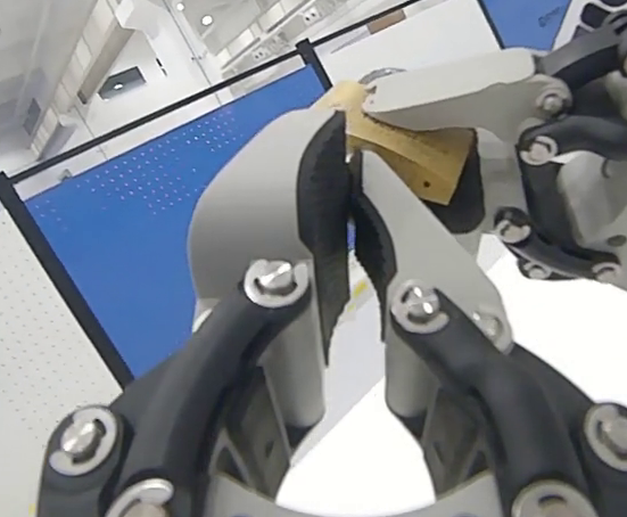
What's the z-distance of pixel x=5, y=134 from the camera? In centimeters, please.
1077.6cm
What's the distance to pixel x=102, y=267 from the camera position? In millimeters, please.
2114mm
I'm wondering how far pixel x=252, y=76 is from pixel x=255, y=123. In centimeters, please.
22.0cm
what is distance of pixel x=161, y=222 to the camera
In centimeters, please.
221.8cm
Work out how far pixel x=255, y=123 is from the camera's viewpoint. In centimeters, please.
242.0cm
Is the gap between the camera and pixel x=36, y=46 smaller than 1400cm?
yes
